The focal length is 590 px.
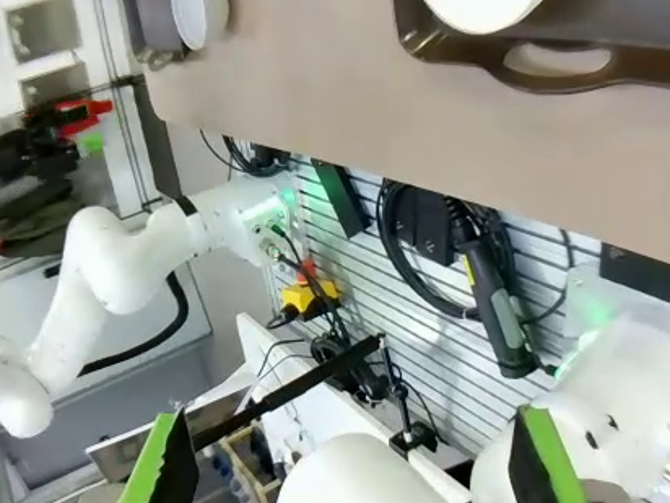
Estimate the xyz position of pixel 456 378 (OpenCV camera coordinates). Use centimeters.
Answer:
(18.7, 19.6, 88.4)

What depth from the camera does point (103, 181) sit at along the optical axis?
422.7 centimetres

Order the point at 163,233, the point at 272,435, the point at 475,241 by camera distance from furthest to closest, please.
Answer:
the point at 272,435 > the point at 163,233 > the point at 475,241

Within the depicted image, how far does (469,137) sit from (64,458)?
4.818 meters

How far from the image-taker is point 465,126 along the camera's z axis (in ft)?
1.552

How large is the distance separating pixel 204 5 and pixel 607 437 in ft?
2.166

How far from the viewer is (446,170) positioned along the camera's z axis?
51.2cm

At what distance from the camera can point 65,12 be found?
3.320 m

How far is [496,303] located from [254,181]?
60.2 cm

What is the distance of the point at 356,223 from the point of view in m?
0.928

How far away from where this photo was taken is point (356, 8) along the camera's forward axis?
52.6 cm

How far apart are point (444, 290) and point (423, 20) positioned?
0.457 meters

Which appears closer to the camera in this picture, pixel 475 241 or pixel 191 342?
pixel 475 241

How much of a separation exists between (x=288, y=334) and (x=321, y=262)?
0.726ft

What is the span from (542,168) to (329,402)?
847mm

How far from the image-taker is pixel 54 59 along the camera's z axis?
3.430m

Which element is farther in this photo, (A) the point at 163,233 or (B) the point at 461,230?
(A) the point at 163,233

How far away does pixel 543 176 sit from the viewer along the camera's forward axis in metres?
0.424

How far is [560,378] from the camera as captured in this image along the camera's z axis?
52.3 centimetres

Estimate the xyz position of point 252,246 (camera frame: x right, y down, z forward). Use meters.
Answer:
(-0.157, -0.009, 1.122)

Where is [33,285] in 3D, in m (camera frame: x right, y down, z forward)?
(-2.274, 0.252, 4.052)

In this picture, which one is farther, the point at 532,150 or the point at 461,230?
the point at 461,230

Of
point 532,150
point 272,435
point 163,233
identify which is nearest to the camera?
point 532,150
